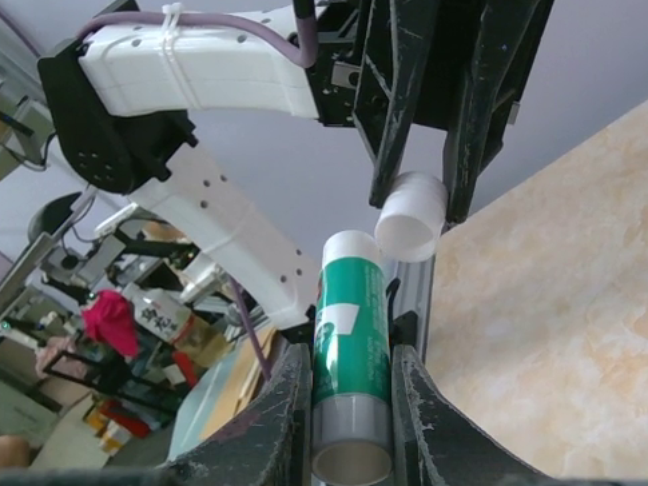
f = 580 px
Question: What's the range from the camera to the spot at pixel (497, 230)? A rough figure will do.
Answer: Somewhere near 0.70 metres.

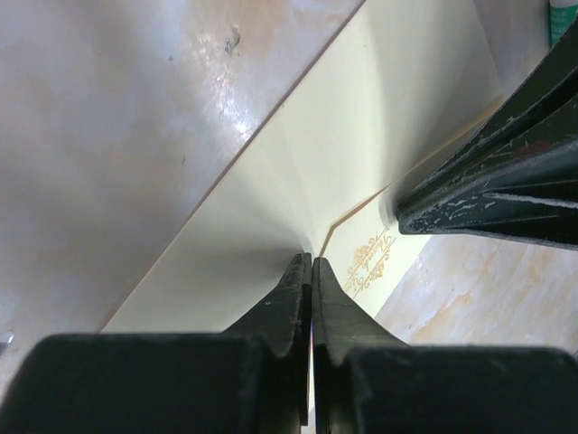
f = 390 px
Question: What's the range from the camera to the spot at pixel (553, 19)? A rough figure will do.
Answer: Somewhere near 0.19 metres.

